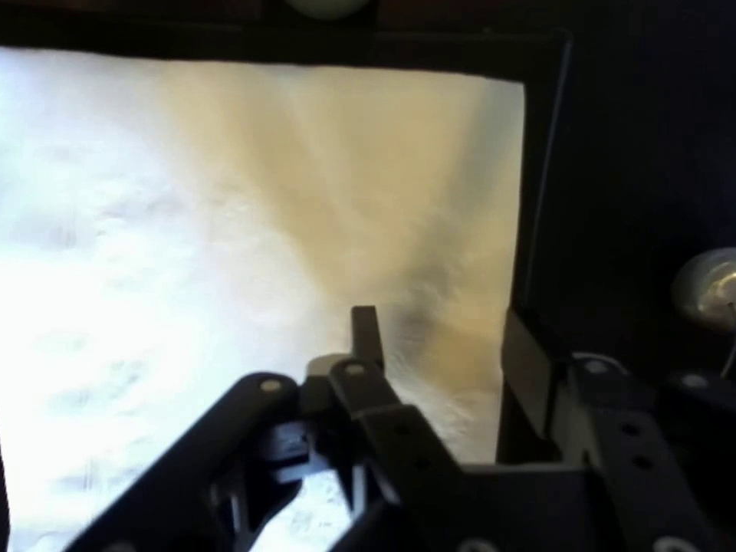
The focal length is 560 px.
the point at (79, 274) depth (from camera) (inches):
6.7
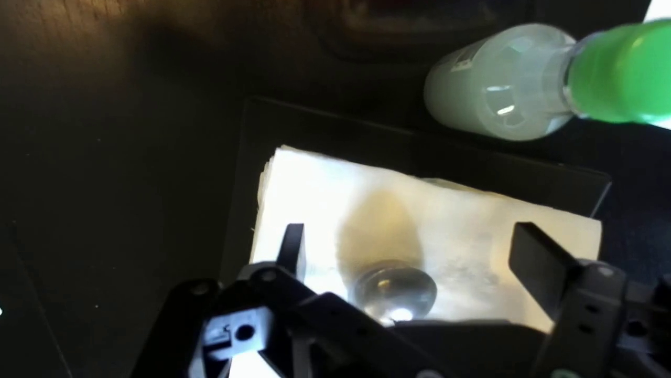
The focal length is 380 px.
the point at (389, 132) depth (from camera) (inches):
9.0
